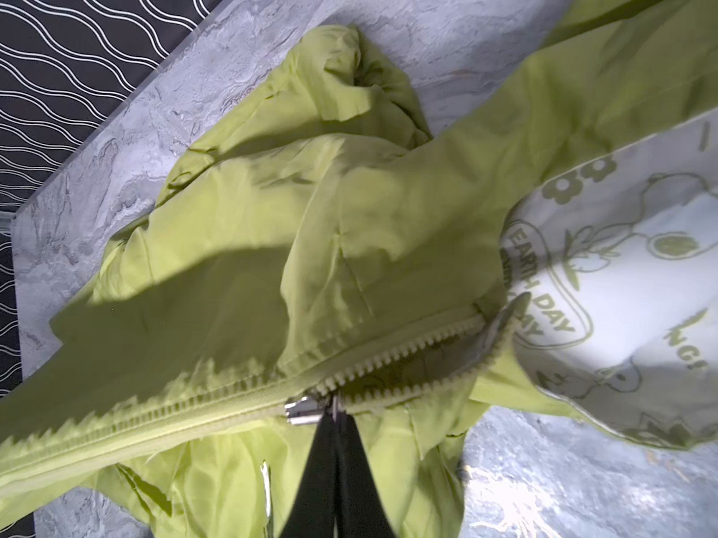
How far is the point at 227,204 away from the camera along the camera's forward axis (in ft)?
0.765

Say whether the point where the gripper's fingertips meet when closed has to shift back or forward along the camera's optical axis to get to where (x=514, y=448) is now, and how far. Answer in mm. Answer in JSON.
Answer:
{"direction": "forward", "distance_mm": 108}

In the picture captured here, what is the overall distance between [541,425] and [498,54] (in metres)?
0.225

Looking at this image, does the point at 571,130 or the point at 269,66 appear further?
the point at 269,66

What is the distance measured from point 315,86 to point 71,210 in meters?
0.484

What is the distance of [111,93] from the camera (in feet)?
1.340

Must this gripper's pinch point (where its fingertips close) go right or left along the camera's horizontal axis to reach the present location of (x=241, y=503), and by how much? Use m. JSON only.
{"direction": "left", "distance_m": 0.096}

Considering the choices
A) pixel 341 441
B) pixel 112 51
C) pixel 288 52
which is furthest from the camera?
pixel 112 51

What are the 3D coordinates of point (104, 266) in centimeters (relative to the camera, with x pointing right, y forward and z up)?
(-28.1, 31.2, 0.3)

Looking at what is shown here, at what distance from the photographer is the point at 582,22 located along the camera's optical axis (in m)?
0.174

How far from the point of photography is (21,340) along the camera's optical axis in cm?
53.0

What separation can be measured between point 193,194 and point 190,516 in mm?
286

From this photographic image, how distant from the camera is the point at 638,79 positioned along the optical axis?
0.145m

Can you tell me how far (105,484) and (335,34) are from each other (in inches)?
19.25

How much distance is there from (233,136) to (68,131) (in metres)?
0.396

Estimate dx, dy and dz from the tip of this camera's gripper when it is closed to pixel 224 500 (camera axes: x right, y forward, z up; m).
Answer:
(-0.116, 0.178, -0.151)

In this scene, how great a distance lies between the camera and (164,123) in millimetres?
351

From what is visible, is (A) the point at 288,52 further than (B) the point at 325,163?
Yes

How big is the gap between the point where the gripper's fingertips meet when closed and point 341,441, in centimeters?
1.6

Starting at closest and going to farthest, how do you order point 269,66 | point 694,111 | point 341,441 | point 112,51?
1. point 341,441
2. point 694,111
3. point 269,66
4. point 112,51

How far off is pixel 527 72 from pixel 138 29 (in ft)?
1.435

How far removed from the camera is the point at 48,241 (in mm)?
483

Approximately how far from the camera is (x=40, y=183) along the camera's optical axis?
0.540m

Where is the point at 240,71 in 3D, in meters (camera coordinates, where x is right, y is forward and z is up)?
(-0.123, 0.299, 0.191)

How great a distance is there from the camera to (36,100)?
386mm

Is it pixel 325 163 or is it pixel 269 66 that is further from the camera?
pixel 269 66

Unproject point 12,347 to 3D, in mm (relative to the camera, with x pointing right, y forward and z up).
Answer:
(-709, 566, -152)
